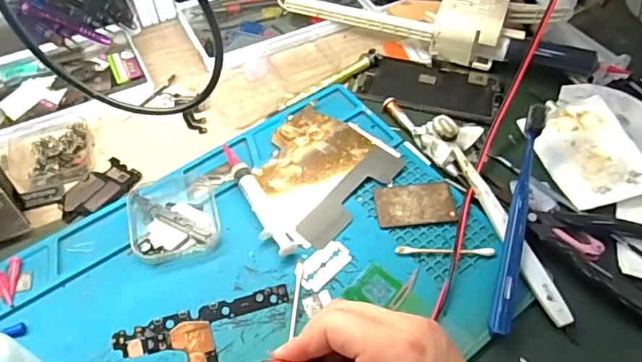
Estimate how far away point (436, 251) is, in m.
0.373
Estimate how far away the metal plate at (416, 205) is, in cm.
40.0
